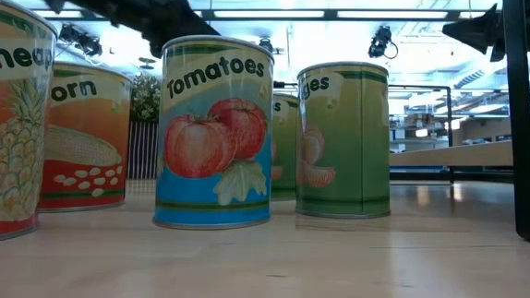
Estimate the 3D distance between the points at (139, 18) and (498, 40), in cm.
48.8
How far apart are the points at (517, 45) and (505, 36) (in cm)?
6.7
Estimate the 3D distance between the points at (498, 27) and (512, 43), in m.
0.073
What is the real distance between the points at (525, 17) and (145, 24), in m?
0.527
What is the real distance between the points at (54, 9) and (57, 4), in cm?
0.9
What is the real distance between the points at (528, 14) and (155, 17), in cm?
50.5
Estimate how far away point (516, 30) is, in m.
0.384
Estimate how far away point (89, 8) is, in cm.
40.2
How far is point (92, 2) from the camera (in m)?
0.391
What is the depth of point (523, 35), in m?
0.424
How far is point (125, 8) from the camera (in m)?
0.400
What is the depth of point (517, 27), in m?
0.376
